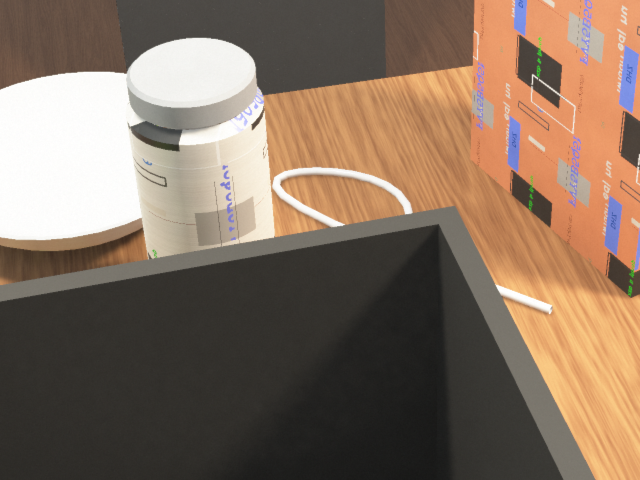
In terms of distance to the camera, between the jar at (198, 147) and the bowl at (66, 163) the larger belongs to the bowl.
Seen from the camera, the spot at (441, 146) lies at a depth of 84.9 cm.
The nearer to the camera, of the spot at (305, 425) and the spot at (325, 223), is the spot at (305, 425).
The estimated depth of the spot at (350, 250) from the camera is 50.9 cm.
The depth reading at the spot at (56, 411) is 52.5 cm.
